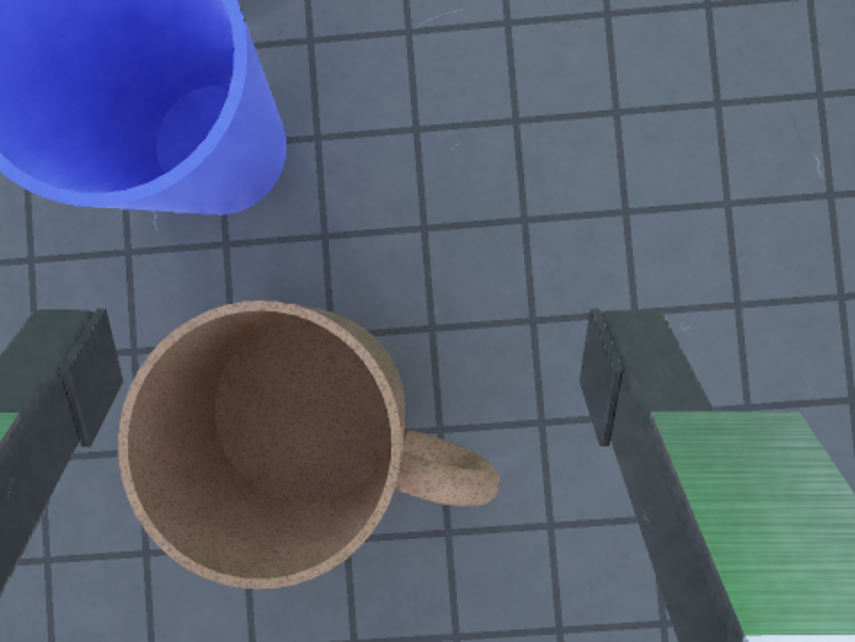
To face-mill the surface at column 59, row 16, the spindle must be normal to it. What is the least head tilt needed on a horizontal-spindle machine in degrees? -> About 6°.
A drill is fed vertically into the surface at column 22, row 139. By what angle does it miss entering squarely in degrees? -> About 84°.
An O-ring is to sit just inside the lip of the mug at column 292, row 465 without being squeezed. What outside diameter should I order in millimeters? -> About 67 millimetres.
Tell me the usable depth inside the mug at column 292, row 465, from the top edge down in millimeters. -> About 69 millimetres.
